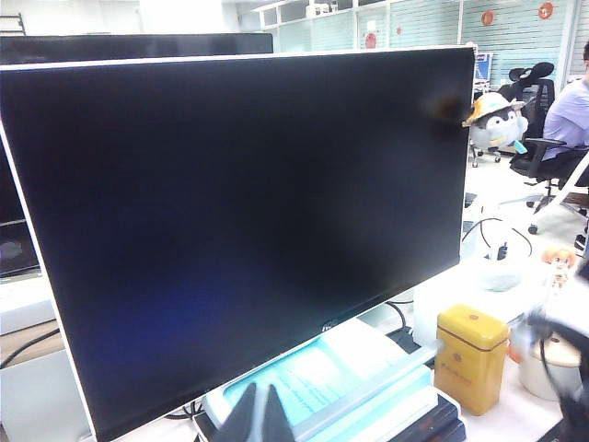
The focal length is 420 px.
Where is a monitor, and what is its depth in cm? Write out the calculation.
Location: (239, 221)
Endpoints: (235, 59), (249, 370)
Apparent size = sqrt((249 - 235)^2 + (370 - 59)^2) = 311 px
True size: about 30.7 cm
Distance = focal length * true size / apparent size = 420 * 30.7 / 311 = 41.5 cm
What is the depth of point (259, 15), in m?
4.51
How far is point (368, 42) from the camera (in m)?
4.05
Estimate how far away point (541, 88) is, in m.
2.78
